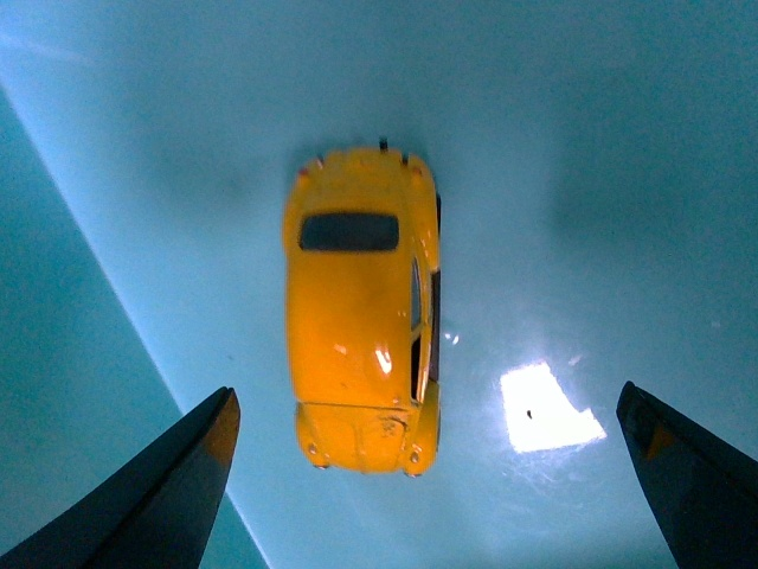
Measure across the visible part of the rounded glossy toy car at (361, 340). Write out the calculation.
Actual size ≈ 9.6 cm
Edge pixels: (359, 149), (364, 472)
Apparent size = sqrt((364 - 359)^2 + (472 - 149)^2) = 323 px
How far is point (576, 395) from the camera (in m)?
0.158
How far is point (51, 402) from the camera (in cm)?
14.3
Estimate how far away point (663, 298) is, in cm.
14.5
